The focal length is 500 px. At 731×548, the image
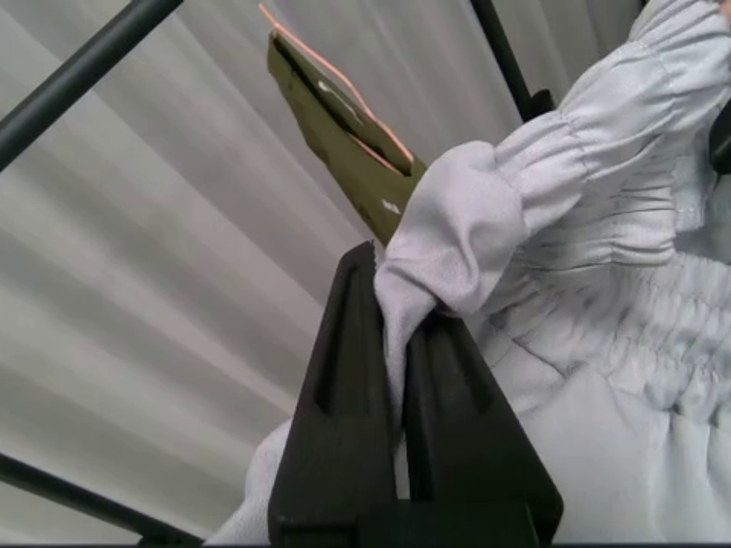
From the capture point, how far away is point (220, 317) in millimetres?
1170

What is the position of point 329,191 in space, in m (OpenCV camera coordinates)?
(-0.089, -0.206, 1.224)

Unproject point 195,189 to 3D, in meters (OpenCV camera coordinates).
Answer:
(-0.371, -0.185, 1.060)

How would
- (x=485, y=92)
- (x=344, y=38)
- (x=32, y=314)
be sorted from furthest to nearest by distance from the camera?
(x=485, y=92), (x=344, y=38), (x=32, y=314)

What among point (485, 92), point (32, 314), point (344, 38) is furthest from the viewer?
point (485, 92)

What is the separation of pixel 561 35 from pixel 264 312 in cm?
120.8

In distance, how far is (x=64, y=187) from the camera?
2.967 feet

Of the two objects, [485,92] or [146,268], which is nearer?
[146,268]

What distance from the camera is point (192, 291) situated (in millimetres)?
1116

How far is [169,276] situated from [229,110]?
387 mm

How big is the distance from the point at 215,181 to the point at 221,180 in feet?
0.047

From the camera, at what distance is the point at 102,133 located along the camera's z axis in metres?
0.918

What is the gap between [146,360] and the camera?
1.108m

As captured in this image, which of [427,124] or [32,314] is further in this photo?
[427,124]

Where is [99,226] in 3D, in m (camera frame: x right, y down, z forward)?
(-0.534, -0.097, 0.960)

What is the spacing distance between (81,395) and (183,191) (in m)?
0.510

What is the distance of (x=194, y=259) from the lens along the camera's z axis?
1.108 m

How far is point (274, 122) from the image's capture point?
1130 millimetres

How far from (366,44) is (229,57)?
0.345 metres

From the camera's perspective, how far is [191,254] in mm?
1100

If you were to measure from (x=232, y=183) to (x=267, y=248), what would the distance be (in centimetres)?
18.2

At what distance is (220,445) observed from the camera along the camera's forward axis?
51.54 inches
